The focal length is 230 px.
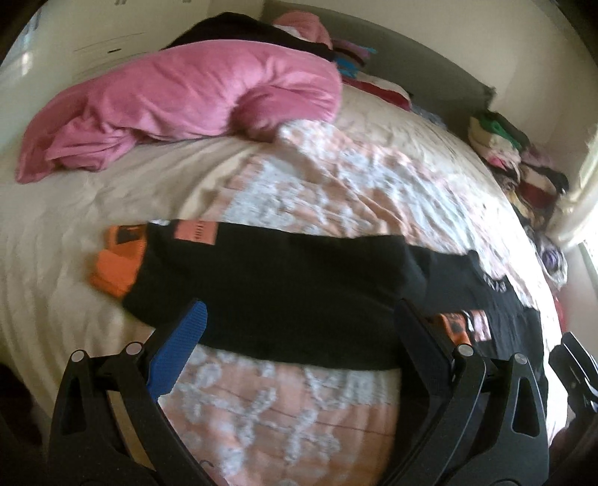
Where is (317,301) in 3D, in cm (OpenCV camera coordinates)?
(1.8, 5.7, 20.3)

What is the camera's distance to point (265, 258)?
0.729 feet

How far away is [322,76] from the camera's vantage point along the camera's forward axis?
46.6 centimetres

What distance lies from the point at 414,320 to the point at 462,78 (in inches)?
86.51

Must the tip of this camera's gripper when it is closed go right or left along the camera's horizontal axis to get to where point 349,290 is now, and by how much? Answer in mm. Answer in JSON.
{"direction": "right", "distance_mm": 50}

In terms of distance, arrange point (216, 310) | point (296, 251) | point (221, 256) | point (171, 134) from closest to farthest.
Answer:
point (216, 310) < point (221, 256) < point (296, 251) < point (171, 134)

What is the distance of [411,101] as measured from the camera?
1447 mm

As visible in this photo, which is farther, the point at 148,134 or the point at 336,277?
the point at 148,134

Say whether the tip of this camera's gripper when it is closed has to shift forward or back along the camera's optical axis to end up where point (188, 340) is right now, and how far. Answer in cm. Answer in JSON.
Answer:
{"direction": "back", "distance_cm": 4.5}

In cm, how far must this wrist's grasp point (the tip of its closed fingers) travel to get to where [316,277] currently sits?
9.0

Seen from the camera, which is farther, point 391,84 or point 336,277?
point 391,84

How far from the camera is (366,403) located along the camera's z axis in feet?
0.494

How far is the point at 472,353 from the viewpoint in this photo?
57mm

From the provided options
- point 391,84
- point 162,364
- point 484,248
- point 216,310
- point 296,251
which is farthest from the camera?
point 391,84

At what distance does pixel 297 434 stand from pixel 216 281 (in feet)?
0.480

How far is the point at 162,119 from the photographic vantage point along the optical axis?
278 mm

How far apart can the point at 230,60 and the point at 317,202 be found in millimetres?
311

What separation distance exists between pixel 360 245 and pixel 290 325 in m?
0.113

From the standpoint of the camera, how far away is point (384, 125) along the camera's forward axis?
773 millimetres

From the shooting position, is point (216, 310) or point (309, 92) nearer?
point (216, 310)

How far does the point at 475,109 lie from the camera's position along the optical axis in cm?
127.0

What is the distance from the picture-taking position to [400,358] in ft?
0.593

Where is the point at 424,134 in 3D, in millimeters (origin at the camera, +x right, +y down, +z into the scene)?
(636, -525, 952)

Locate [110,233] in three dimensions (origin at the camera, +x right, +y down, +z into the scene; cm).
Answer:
(-20.1, -0.5, 18.6)

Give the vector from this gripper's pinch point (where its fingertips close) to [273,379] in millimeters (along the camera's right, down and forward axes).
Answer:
(-19, 74, 23)

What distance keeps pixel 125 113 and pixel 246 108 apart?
229 millimetres

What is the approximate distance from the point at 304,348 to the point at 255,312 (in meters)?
0.051
